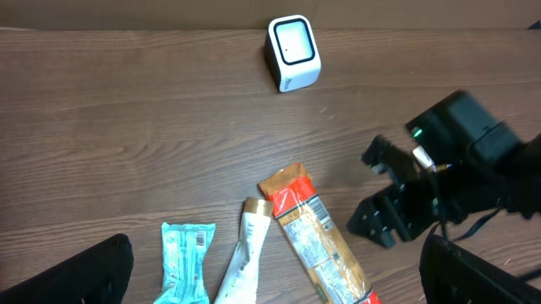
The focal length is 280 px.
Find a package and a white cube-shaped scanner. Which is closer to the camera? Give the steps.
Package: at (341, 282), depth ≈ 45.5 cm
White cube-shaped scanner: at (292, 55), depth ≈ 52.9 cm
Compare the depths: 45.5 < 52.9
Answer: package
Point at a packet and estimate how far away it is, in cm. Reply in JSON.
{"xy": [237, 291], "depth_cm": 42.7}
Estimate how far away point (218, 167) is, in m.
0.509
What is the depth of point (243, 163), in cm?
52.0
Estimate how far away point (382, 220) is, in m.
0.352
